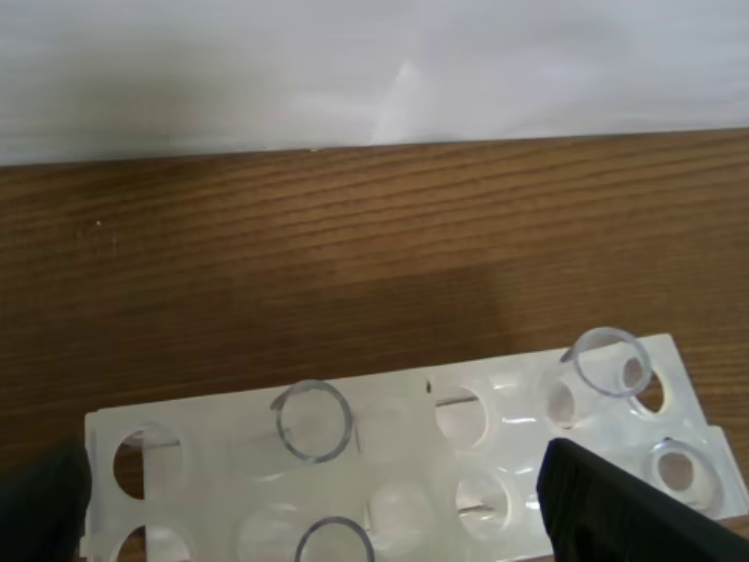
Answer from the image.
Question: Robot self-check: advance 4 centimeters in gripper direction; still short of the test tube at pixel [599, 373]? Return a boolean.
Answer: true

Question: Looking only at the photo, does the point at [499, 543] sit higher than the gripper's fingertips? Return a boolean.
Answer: false

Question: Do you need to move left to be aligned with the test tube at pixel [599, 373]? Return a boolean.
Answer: false

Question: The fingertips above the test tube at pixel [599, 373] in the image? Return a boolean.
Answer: false

